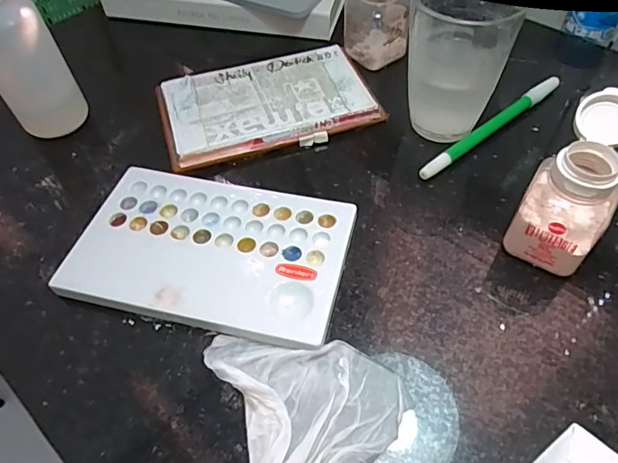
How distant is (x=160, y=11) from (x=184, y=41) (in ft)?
0.133

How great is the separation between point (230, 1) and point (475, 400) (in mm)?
365

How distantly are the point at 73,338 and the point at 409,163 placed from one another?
0.228 meters

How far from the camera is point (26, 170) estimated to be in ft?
1.085

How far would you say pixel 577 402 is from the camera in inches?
8.63

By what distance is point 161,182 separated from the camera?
30.3 cm

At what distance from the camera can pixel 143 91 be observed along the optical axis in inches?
14.60

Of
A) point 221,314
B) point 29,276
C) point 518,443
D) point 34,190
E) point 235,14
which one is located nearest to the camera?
point 518,443

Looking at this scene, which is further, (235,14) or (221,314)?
(235,14)

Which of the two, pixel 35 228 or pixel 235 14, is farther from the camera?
pixel 235 14

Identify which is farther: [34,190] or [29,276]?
[34,190]

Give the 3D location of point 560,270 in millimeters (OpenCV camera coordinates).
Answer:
(137, 22, 254)

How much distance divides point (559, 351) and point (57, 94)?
34.6cm

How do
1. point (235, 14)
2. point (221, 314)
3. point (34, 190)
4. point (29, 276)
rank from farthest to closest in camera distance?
point (235, 14) → point (34, 190) → point (29, 276) → point (221, 314)

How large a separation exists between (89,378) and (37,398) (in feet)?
0.080

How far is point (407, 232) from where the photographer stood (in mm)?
284

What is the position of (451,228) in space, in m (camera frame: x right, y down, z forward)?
(0.087, -0.002, 0.284)

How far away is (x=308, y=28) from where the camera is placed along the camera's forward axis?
1.319ft

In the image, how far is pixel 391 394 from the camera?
22.6cm

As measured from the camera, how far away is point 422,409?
0.222m

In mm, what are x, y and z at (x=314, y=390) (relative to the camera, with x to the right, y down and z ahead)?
(3, 78, 230)

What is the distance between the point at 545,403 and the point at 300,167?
0.655ft

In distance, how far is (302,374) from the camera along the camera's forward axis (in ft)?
0.768
